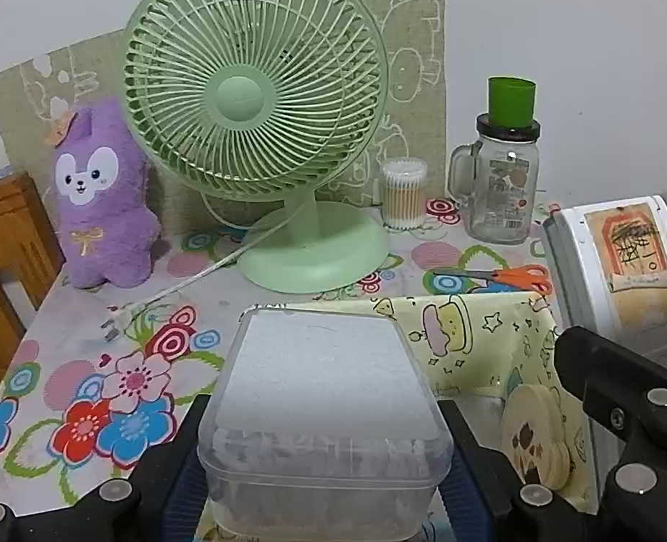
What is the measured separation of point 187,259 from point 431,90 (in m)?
0.375

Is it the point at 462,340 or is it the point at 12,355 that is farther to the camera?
the point at 12,355

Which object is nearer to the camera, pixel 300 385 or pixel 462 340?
pixel 300 385

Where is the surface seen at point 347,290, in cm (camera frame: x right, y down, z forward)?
(1.4, 1.9, 45.1)

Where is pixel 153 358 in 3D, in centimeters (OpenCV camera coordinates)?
(-16.8, 8.1, 38.9)

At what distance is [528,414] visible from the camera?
0.236m

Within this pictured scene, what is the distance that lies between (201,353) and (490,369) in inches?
9.88

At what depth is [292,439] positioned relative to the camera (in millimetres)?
90

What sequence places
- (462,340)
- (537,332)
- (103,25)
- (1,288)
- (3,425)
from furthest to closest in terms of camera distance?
(1,288), (103,25), (3,425), (462,340), (537,332)

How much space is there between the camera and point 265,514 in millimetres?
88

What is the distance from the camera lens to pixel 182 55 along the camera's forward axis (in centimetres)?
28.7

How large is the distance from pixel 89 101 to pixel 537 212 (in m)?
0.601

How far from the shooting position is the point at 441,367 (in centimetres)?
29.8

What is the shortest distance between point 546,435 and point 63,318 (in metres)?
0.497

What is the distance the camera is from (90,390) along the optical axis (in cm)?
35.9

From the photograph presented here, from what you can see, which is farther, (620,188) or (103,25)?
(620,188)

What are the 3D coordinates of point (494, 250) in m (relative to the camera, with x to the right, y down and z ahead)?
(0.186, -0.025, 0.492)

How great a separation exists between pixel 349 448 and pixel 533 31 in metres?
0.607

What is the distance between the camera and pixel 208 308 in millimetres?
447

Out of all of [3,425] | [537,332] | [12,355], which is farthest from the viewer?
[12,355]

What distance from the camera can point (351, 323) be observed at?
149 millimetres

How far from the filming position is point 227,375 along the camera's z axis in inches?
4.34

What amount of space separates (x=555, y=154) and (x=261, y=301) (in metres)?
0.487
